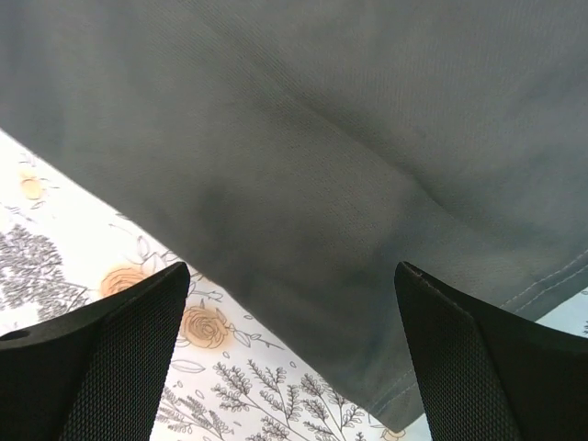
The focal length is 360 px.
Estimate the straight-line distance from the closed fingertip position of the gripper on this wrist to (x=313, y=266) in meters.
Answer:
0.024

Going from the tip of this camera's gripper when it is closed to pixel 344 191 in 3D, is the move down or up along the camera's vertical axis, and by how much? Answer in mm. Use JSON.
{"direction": "up", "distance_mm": 33}

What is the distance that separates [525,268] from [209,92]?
0.155 m

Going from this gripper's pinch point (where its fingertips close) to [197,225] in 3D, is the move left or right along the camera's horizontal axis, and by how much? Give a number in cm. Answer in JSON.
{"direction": "left", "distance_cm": 4.5}

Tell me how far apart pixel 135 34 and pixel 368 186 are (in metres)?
0.117

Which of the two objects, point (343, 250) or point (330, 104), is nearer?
point (330, 104)

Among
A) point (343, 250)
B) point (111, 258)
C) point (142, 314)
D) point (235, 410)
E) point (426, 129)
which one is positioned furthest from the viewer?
point (235, 410)

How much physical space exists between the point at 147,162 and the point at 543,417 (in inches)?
6.55

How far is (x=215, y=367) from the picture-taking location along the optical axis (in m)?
0.203

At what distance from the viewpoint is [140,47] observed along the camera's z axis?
151 mm

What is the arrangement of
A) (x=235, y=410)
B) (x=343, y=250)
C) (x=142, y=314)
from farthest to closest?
(x=235, y=410)
(x=343, y=250)
(x=142, y=314)

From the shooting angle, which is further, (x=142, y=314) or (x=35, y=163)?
(x=35, y=163)

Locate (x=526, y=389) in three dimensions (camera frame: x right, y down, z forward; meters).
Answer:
(0.042, 0.030, 0.064)

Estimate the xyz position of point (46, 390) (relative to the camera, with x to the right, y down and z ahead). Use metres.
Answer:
(-0.045, 0.030, 0.065)

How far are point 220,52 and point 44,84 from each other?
8.7 centimetres

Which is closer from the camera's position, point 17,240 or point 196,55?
point 196,55

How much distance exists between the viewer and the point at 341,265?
0.168m

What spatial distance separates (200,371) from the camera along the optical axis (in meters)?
0.206

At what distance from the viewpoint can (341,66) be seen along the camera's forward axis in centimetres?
14.0

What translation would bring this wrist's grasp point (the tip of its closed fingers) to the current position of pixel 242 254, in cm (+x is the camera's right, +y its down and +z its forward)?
(-2.4, -0.4, 2.6)

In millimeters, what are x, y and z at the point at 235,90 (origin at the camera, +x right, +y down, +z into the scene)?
(-24, -56, 150)

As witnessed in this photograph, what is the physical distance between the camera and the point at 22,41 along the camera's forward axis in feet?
0.521

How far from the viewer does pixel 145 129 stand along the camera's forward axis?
0.533ft

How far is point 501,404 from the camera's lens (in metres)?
0.072

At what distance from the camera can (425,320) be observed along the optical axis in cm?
11.4

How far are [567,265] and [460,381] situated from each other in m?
0.097

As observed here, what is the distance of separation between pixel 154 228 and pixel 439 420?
0.145 m
